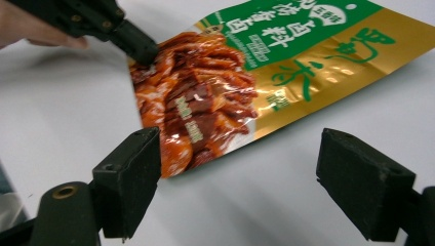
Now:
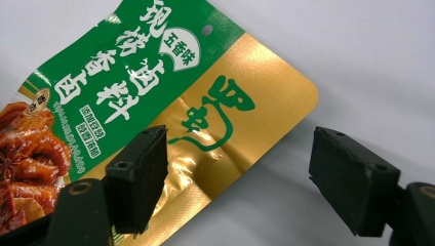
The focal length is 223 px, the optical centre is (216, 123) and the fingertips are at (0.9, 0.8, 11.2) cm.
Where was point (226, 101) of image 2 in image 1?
[370, 40]
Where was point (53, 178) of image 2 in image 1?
[232, 67]
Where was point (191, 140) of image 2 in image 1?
[344, 57]
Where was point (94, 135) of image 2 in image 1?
[261, 51]
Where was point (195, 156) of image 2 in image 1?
[349, 64]
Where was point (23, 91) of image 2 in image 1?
[197, 25]
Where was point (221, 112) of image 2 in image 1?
[366, 45]
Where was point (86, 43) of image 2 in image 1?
[249, 6]
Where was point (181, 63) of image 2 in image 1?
[329, 22]
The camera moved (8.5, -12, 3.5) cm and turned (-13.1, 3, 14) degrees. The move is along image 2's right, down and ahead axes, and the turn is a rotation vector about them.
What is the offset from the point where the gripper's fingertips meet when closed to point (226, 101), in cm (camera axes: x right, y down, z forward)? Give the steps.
In image 1: (370, 40)
Lens distortion: small
Corrected for the turn = (370, 40) rotated by (13.1, -3, -14) degrees = (340, -59)
Parallax in y = -59 − 101 = -160 px
Pixels from centre = -59 − 123 = -182 px
Depth = (focal length × move down − pixels from centre × move ahead) ÷ parallax = (223 × (-12) − (-182) × 3.5) ÷ (-160) = (-2676 − (-637)) ÷ (-160) = -2039 ÷ (-160) = 12.7 cm
Right of the camera = (x − centre x) × depth ÷ focal length = (226 − 216) × 12.7 ÷ 223 = 0.6 cm
Down from the camera = (y − centre y) × depth ÷ focal length = (101 − 123) × 12.7 ÷ 223 = -1.3 cm
Offset = (right, down, depth) − fingertips = (0.6, -1.3, 12.7) − (0.9, 0.8, 11.2) = (-0.3, -2.1, 1.5) cm
Is that point where the fingertips would close? no
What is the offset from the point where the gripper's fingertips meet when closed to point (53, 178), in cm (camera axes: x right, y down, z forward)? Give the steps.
In image 1: (232, 67)
Lens distortion: small
Corrected for the turn = (232, 67) rotated by (13.1, -3, -14) degrees = (199, 8)
Parallax in y = 8 − 178 = -170 px
Pixels from centre = 8 − 123 = -115 px
Depth = (focal length × move down − pixels from centre × move ahead) ÷ parallax = (223 × (-12) − (-115) × 3.5) ÷ (-170) = (-2676 − (-402.5)) ÷ (-170) = -2273.5 ÷ (-170) = 13.4 cm
Right of the camera = (x − centre x) × depth ÷ focal length = (53 − 216) × 13.4 ÷ 223 = -9.8 cm
Down from the camera = (y − centre y) × depth ÷ focal length = (178 − 123) × 13.4 ÷ 223 = 3.3 cm
Offset = (right, down, depth) − fingertips = (-9.8, 3.3, 13.4) − (0.9, 0.8, 11.2) = (-10.7, 2.5, 2.2) cm
Is that point where the fingertips would close? no
